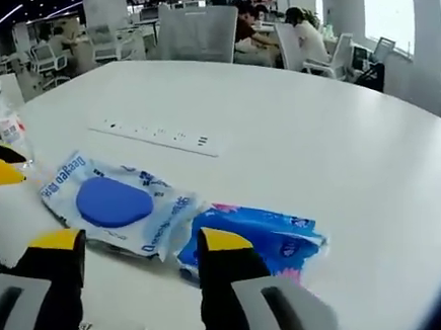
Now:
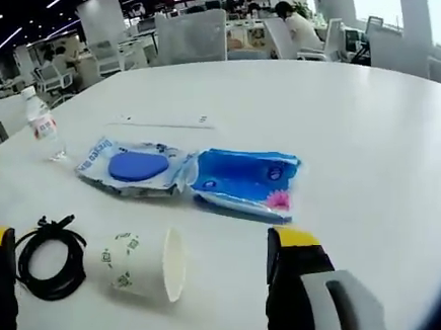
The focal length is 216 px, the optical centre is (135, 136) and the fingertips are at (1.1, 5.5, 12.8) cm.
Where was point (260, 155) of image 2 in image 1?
[273, 222]
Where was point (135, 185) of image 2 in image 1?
[106, 238]
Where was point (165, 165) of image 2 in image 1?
[148, 208]
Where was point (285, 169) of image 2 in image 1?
[302, 246]
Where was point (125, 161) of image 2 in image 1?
[98, 193]
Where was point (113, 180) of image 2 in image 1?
[80, 220]
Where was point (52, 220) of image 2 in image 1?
[5, 261]
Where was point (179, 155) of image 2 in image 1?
[168, 195]
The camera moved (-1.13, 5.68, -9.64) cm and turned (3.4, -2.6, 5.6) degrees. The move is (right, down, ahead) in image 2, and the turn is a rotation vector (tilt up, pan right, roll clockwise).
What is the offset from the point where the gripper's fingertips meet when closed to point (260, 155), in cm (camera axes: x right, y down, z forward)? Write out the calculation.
In image 1: (273, 222)
Lens distortion: too large to triangulate
Estimated depth ≈ 23.7 cm
Right of the camera ≈ 15.5 cm
Down from the camera ≈ 2.4 cm
From the fingertips = (right, down, depth) - fingertips = (15.5, 2.4, 23.7) - (1.1, 5.5, 12.8) = (14.4, -3.1, 10.9) cm
If I closed now, would that point be between the fingertips? no
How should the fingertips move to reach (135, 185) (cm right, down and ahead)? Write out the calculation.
In image 1: (106, 238)
Lens distortion: too large to triangulate
Estimated depth ≈ 31.3 cm
Right of the camera ≈ 0.0 cm
Down from the camera ≈ 7.3 cm
From the fingertips = (right, down, depth) - fingertips = (0.0, 7.3, 31.3) - (1.1, 5.5, 12.8) = (-1.1, 1.8, 18.5) cm
If I closed now, would that point be between the fingertips? no
